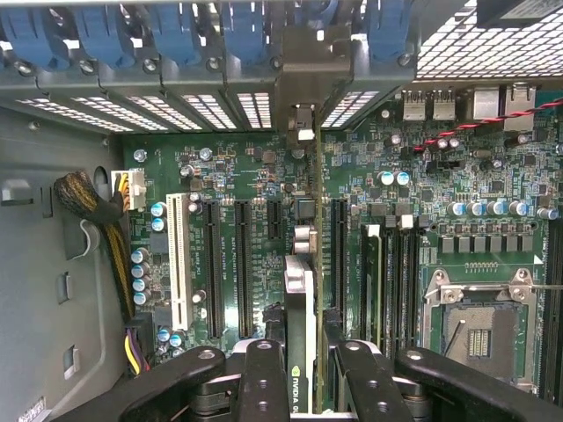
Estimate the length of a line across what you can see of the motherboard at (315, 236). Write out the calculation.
Physical size ~ 28.0 cm
Opposite edges: (130, 223), (553, 253)
Apparent size = sqrt((553 - 130)**2 + (253 - 223)**2) = 424 px
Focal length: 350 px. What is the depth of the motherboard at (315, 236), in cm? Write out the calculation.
Distance from the camera = focal length * physical size / apparent size = 350 * 28.0 / 424 = 23.1 cm
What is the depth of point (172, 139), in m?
0.22
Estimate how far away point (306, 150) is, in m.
0.22
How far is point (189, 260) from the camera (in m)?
0.22
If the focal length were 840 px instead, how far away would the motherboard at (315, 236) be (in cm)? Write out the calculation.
Distance from the camera = focal length * physical size / apparent size = 840 * 28.0 / 424 = 55.5 cm
